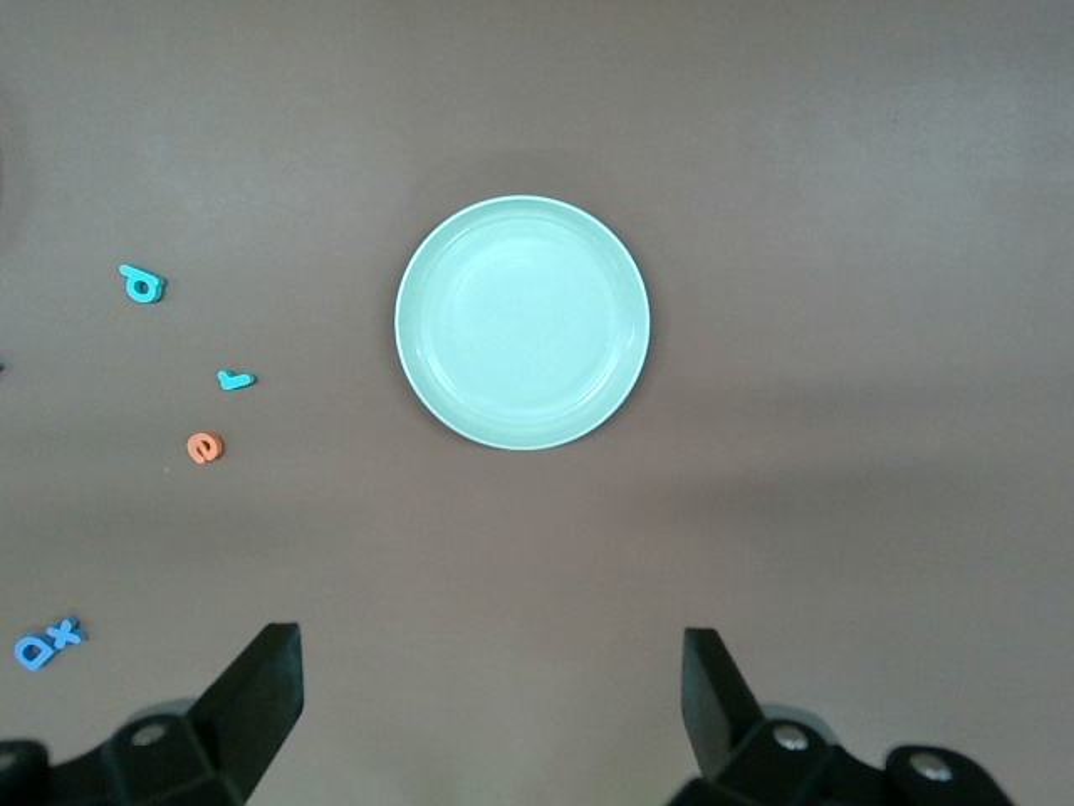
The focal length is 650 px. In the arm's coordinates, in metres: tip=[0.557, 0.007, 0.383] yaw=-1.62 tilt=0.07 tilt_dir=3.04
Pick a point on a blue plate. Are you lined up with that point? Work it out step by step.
Blue plate: at (524, 303)
Where the gripper would land: (525, 393)
Error right in the image ≈ 0.000 m
Error up in the image ≈ 0.074 m
Image right, in the arm's axes = (cos(yaw), sin(yaw)) = (cos(-1.62), sin(-1.62)) = (-0.049, -0.999)
Image up, in the arm's axes = (-sin(yaw), cos(yaw)) = (0.999, -0.049)
Move = error right * image right + error up * image up = 0.000 * (-0.049, -0.999) + 0.074 * (0.999, -0.049) = (0.074, -0.004) m
New position = tip + move = (0.557, 0.007) + (0.074, -0.004) = (0.631, 0.003) m
Length of the move = sqrt(0.074^2 + (-0.004)^2) = 0.074 m
Lined up (within 0.02 m)? 0.074 >= 0.02, so no
